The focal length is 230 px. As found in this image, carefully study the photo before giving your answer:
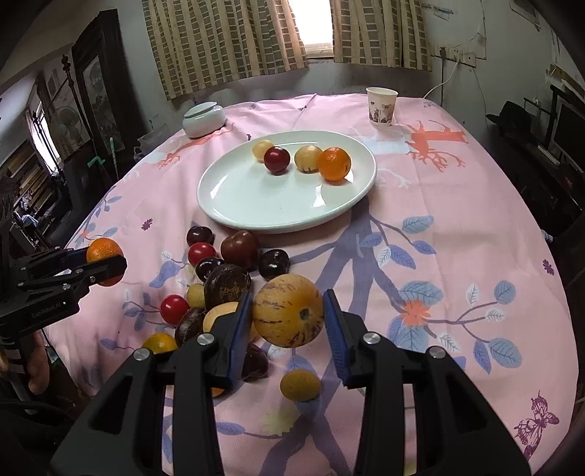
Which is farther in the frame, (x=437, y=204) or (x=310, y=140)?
(x=310, y=140)

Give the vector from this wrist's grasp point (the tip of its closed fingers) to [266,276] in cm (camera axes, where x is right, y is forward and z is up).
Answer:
(-2.3, 7.9, 0.2)

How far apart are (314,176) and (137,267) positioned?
286 millimetres

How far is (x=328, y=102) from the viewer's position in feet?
1.925

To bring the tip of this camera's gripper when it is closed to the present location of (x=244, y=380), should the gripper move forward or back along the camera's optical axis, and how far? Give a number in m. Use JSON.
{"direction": "forward", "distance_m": 0.023}

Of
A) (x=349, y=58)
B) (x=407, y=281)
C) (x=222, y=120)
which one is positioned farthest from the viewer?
(x=349, y=58)

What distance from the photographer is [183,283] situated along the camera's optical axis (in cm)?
22.8

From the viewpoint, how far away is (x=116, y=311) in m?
0.212

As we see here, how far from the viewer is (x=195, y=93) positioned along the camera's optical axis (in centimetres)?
114.1

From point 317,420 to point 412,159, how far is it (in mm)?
367

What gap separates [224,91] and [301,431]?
1485mm

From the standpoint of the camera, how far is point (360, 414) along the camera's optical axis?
119mm

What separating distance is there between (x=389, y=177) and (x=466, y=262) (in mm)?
166

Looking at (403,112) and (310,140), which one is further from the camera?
(403,112)

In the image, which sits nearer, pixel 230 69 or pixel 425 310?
pixel 425 310

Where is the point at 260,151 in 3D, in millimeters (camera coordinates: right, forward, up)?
(-48, 351, 145)

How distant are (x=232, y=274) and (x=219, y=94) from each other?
1.373 metres

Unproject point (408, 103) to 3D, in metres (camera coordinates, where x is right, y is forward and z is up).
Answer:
(0.357, 0.516, 0.406)

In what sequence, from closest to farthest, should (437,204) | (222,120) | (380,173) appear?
(437,204)
(380,173)
(222,120)

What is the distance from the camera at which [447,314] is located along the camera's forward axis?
15.0 cm

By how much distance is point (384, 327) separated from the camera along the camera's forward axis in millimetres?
163

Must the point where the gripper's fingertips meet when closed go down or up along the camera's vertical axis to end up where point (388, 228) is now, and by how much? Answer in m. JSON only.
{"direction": "up", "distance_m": 0.048}

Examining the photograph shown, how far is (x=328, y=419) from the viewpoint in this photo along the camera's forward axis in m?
0.121

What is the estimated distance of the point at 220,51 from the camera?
0.890m

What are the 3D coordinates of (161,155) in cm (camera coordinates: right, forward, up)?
(-37.7, 54.9, 24.4)

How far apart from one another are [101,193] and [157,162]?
5.163 ft

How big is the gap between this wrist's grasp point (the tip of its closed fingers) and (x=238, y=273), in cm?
7.5
